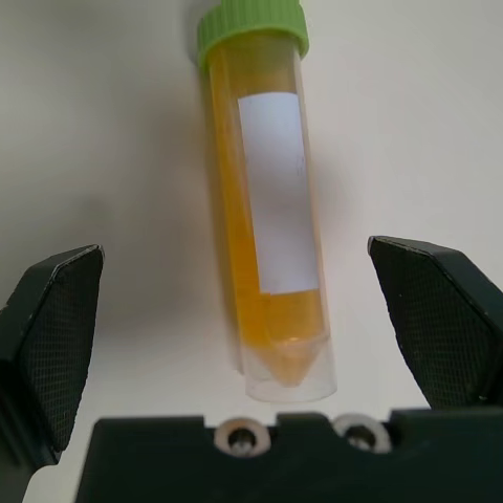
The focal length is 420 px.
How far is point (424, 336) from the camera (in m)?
0.081
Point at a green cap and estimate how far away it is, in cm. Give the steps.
Position in the image: (235, 18)
Opposite edges: (198, 35), (305, 23)
Apparent span = √((305 - 198)² + (35 - 23)²) = 108 px
Real span ≈ 3.4 cm
Depth = focal length × real span / apparent span = 420 × 3.4 / 108 = 13.2 cm
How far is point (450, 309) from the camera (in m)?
0.071
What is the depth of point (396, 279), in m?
0.092
